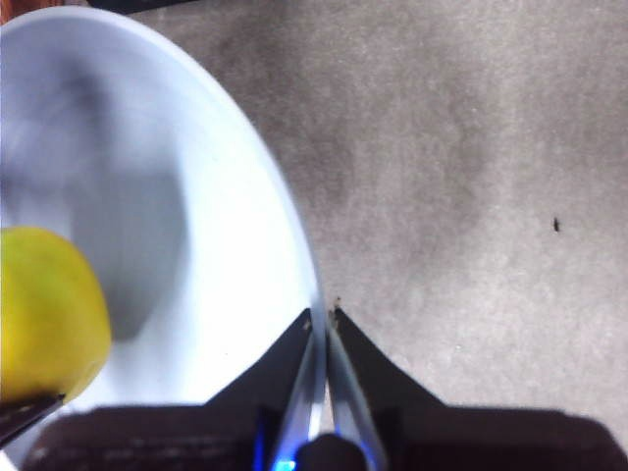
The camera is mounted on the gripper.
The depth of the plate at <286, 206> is 4.5 inches.
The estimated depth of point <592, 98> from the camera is 6.9 inches.
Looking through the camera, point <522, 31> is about 7.3 inches away.
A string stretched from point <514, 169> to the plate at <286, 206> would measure 4.8 inches.
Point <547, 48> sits 7.2 inches from the camera.
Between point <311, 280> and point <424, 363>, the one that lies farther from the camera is point <424, 363>.
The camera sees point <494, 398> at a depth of 7.9 inches.
